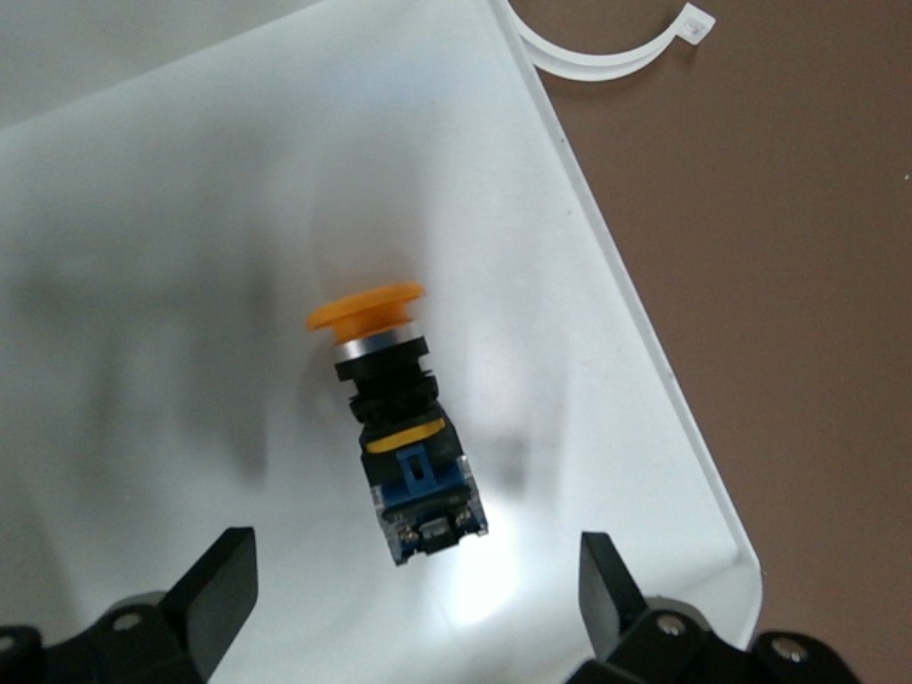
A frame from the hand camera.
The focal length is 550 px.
Horizontally, the orange cap located at 378,309 is offset from the gripper to the left.
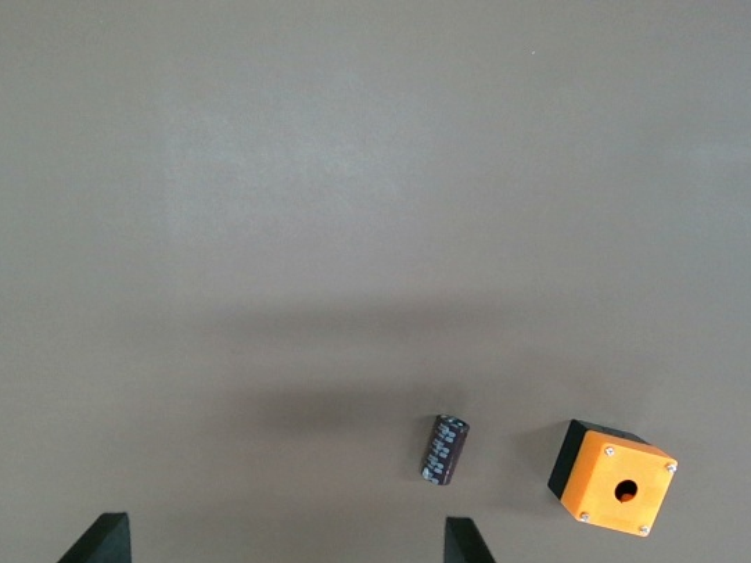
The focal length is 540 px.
Horizontally, the dark little cylinder located at 449,430 is offset from the gripper to the right.
